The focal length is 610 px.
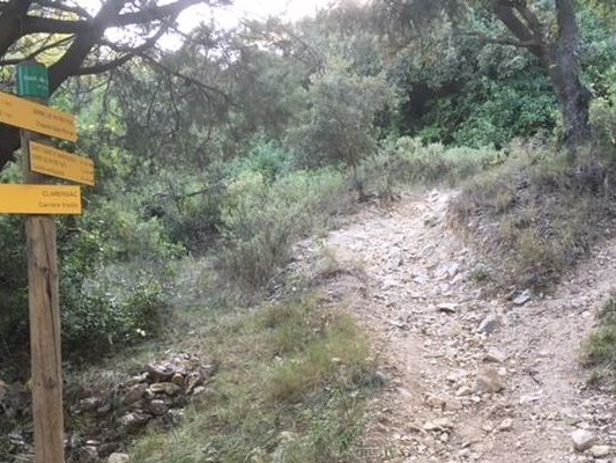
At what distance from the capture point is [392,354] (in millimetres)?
5280

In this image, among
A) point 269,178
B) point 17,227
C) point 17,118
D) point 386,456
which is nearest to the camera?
point 17,118

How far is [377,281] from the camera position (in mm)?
7276

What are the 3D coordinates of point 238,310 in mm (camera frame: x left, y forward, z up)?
(822, 7280, -939)

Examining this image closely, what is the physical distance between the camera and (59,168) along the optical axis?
126 inches

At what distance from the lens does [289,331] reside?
235 inches

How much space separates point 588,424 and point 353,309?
2779mm

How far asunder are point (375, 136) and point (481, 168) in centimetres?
248

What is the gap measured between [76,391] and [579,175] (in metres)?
5.82

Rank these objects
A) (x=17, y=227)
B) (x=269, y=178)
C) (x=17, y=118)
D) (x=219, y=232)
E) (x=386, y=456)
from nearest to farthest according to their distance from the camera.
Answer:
(x=17, y=118), (x=386, y=456), (x=17, y=227), (x=219, y=232), (x=269, y=178)

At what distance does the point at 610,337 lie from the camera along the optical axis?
15.2 ft

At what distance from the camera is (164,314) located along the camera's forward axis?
7397mm

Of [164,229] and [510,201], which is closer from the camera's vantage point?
[510,201]

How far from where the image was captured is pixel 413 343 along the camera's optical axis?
5.61 m

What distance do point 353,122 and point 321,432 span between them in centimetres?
814

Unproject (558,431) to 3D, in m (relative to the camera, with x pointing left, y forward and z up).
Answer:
(-1.62, 3.94, -1.29)

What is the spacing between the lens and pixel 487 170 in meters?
9.91

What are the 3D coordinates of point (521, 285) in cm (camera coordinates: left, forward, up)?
(-212, 604, -53)

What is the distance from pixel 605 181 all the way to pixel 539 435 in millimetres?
3847

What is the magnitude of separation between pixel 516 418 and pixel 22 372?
15.2ft

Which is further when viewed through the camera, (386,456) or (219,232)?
(219,232)

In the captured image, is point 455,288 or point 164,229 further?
point 164,229

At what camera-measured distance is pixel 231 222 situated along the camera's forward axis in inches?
414
